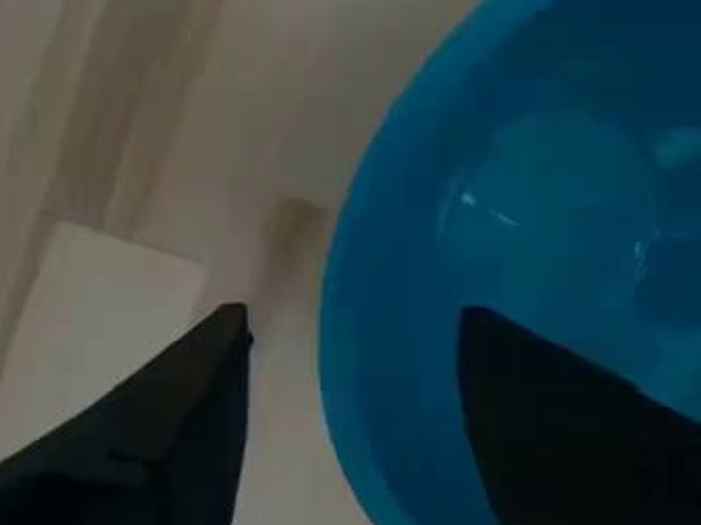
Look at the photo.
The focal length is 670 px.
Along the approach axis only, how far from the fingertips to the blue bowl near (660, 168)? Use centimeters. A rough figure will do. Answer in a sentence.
Along the gripper's pointing direction, the blue bowl near (660, 168) lies ahead of the fingertips by 8 cm.
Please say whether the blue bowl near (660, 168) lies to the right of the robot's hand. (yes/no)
Yes
